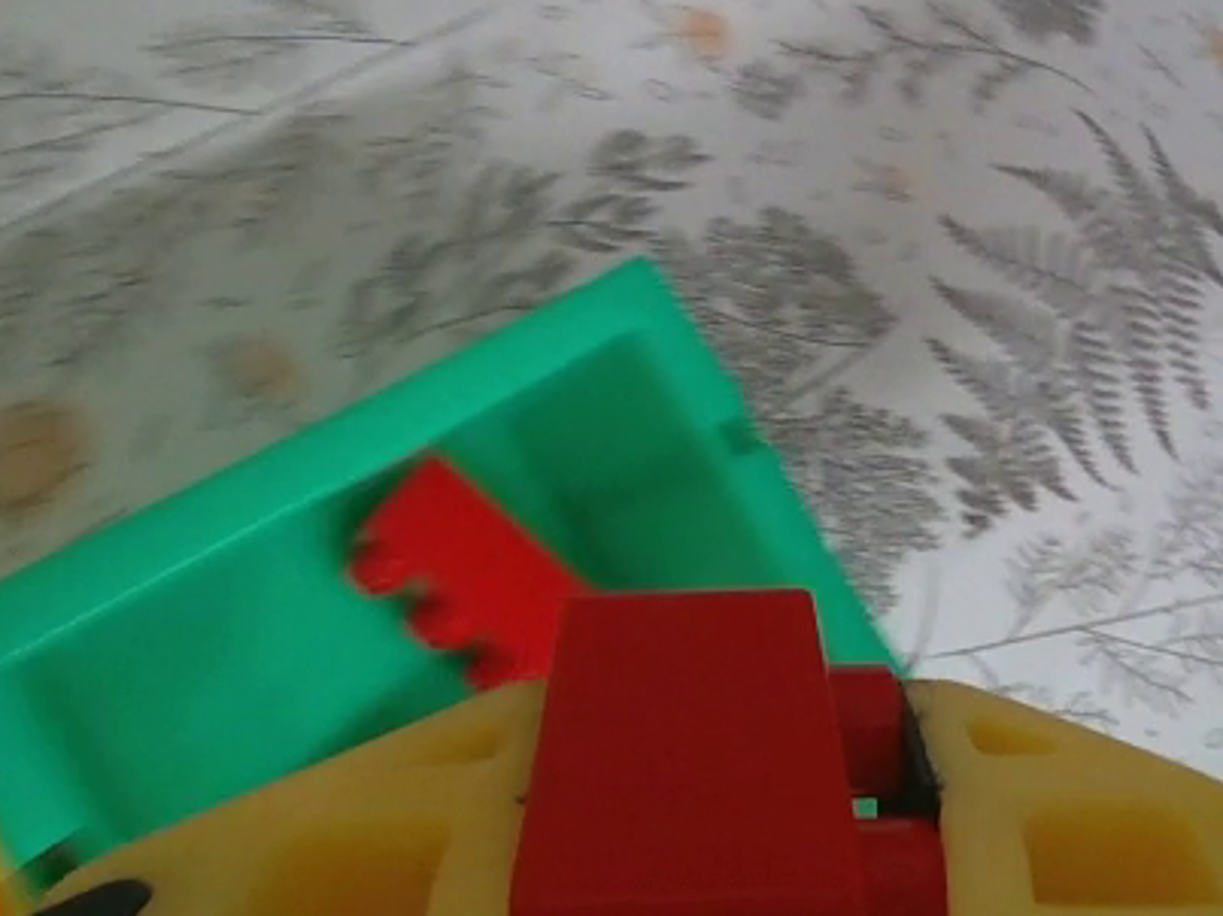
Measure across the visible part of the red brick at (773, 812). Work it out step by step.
Physical size ≈ 2.4 cm
Endpoints: (526, 812), (936, 812)
Size in the image = 936 - 526 = 410 px
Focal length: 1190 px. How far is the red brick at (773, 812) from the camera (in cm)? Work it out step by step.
Depth = focal length × physical size / size in the image = 1190 × 2.4 / 410 = 7.0 cm
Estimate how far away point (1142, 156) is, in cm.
38.0
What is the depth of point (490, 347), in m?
0.185
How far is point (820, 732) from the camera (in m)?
0.075
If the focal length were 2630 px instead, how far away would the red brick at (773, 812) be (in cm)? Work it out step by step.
Depth = focal length × physical size / size in the image = 2630 × 2.4 / 410 = 15.4 cm
